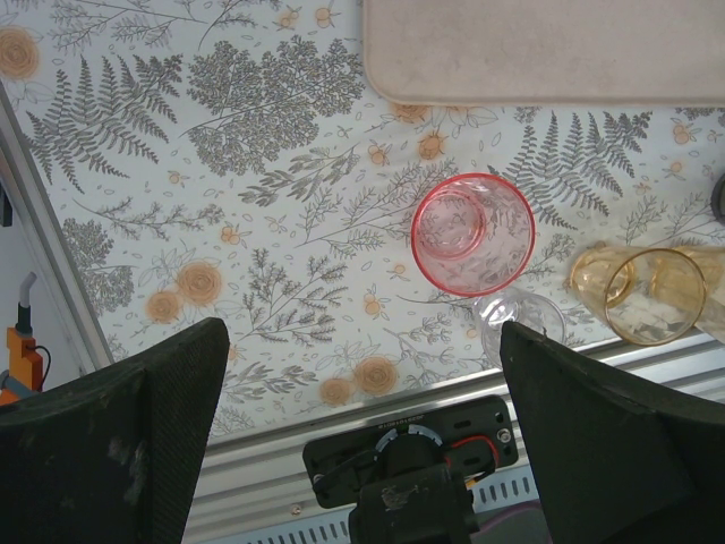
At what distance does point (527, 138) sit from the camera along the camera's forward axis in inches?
14.64

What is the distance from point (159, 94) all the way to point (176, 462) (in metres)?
0.35

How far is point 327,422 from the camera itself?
1.396ft

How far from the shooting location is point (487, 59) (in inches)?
14.07

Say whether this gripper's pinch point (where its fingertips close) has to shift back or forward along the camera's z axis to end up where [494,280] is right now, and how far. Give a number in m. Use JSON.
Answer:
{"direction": "forward", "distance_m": 0.166}

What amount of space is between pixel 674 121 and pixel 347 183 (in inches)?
11.01

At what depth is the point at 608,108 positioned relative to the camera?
1.202 ft

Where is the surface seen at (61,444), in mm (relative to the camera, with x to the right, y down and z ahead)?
(-46, 26, 68)

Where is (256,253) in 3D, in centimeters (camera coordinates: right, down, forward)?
(-9.0, -1.7, 39.3)

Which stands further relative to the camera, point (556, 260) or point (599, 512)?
point (556, 260)

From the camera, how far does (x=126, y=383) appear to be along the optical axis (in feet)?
0.29

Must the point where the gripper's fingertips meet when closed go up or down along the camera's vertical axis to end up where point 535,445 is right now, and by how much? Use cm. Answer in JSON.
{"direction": "down", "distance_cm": 2.8}

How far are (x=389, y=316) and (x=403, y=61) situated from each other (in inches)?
8.51

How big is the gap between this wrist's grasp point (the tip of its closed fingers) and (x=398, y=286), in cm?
25.1

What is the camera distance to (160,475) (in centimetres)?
10.1

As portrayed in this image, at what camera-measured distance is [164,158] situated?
0.38m

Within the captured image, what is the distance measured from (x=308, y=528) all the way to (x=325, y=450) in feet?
0.31

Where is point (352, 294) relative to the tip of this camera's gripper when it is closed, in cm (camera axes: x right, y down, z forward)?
(-0.6, 0.0, 25.1)

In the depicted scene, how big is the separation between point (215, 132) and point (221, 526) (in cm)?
38.6

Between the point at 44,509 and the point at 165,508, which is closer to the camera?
the point at 44,509

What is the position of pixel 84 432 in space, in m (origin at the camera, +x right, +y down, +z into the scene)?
(-0.046, 0.027, 0.073)

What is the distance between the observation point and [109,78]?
0.36 m

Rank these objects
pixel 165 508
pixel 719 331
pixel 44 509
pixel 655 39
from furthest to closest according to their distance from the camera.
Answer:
pixel 655 39, pixel 719 331, pixel 165 508, pixel 44 509

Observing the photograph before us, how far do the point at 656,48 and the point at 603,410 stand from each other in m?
0.39

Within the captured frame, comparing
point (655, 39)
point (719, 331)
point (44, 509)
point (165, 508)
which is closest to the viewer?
point (44, 509)

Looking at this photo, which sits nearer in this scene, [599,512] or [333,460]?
[599,512]

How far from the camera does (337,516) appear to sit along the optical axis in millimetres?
445
